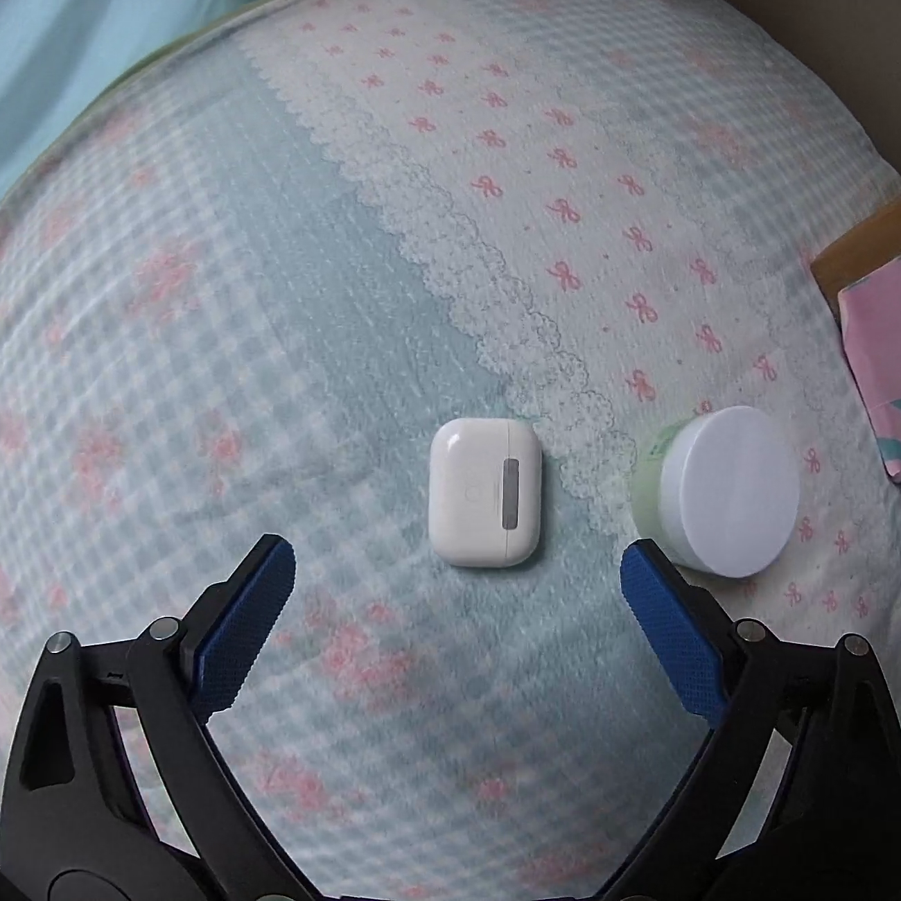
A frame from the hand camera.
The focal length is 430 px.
In the wrist camera image, does the white earbud case at (484, 494) need to be moved right or left to be at the white lid?
right
Does the white earbud case at (484, 494) span more than 0.02 meters in width? (yes/no)
yes
